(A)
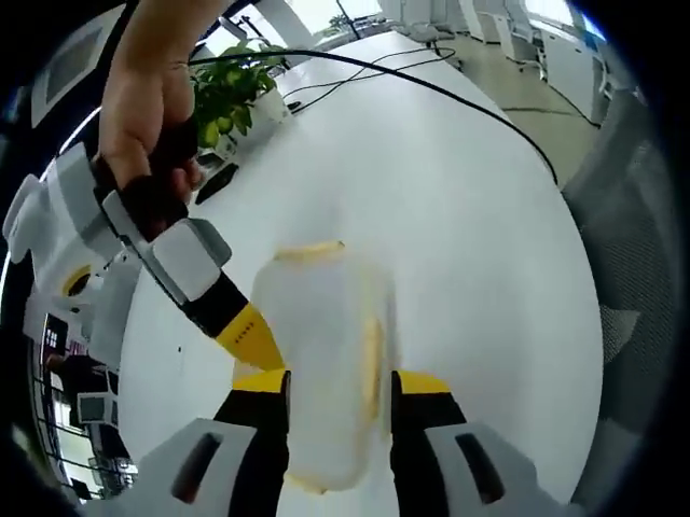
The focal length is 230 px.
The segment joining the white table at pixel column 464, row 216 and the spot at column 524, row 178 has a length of 10.2 centimeters.
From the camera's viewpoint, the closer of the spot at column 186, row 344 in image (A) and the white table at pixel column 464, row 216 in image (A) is the white table at pixel column 464, row 216 in image (A).
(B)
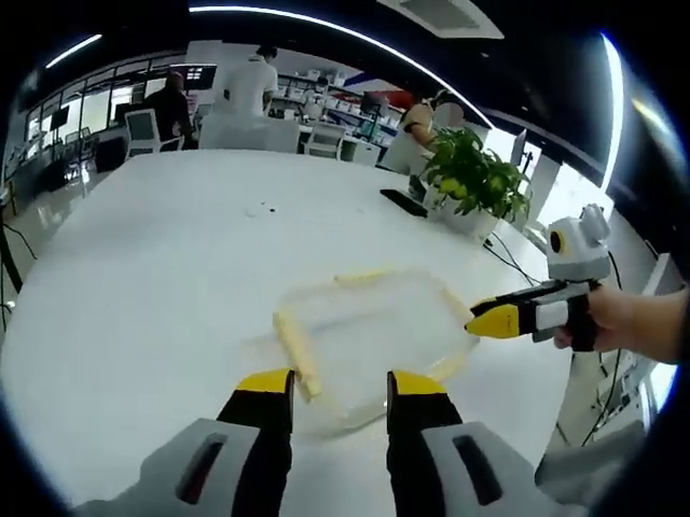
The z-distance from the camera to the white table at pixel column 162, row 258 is 22.8 centimeters.
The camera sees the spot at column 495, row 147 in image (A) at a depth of 21.7 centimeters.
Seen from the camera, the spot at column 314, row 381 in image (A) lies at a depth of 20.0 centimeters.
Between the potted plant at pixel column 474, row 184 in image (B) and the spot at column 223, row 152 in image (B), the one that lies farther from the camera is the spot at column 223, row 152 in image (B).
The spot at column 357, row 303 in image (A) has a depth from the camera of 21.8 centimeters.
